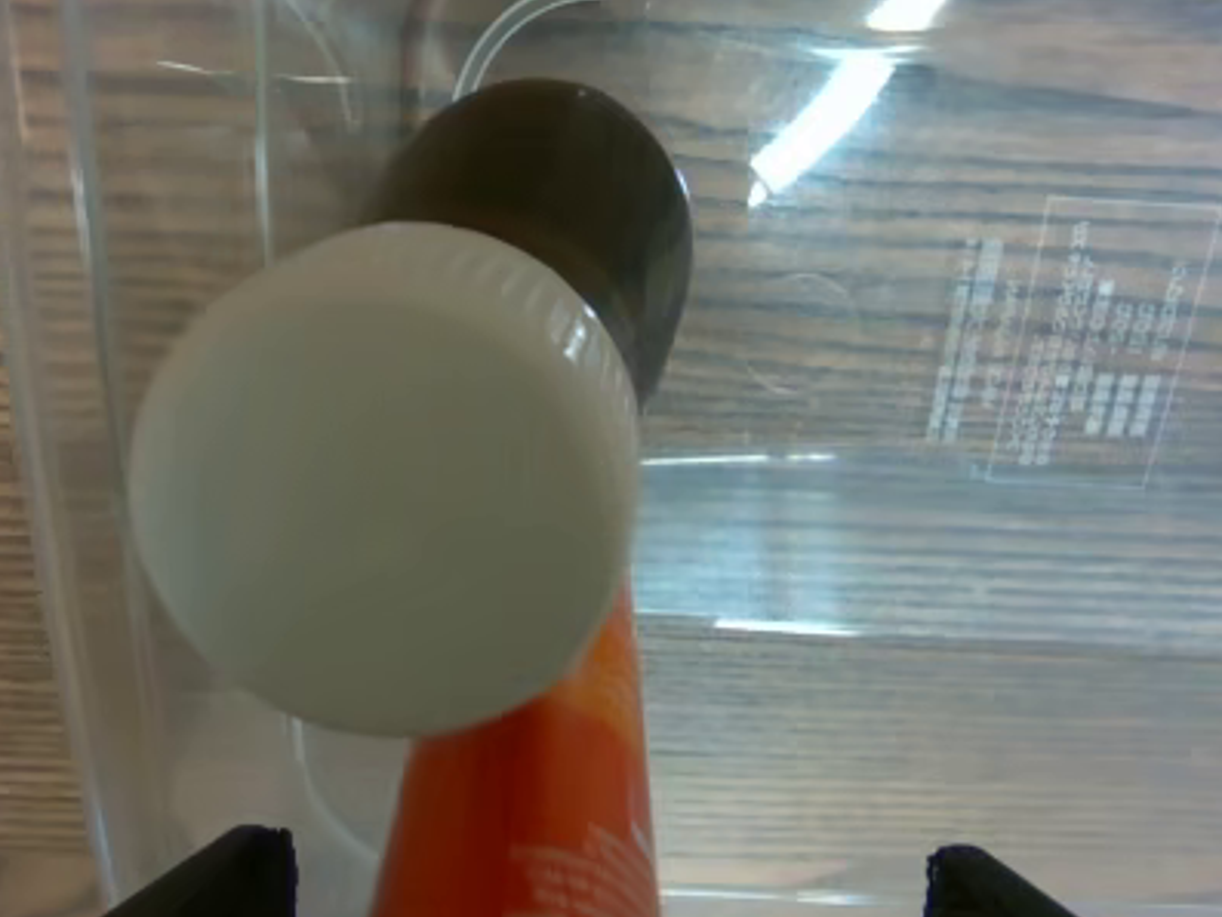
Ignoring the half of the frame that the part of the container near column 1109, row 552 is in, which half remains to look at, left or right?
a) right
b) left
b) left
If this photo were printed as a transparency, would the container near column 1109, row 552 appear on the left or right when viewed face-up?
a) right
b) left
a) right
